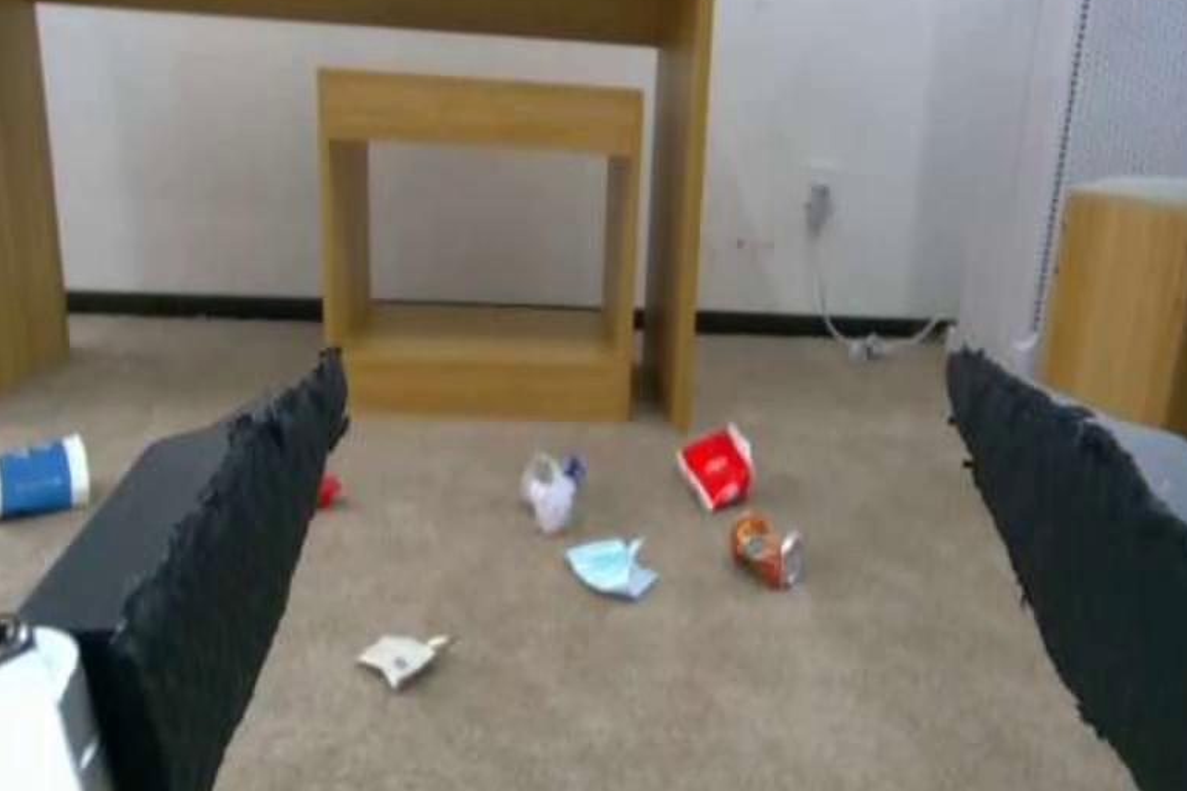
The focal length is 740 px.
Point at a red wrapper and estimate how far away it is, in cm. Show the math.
Pixel: (714, 464)
Edge pixels: (690, 485), (750, 455)
Apparent size = √((750 - 690)² + (485 - 455)²) = 67 px
Actual size ≈ 10.6 cm
Distance = focal length × actual size / apparent size = 740 × 10.6 / 67 = 117.1 cm
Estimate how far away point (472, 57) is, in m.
1.876
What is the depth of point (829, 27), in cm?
193.8
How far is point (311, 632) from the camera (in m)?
0.838
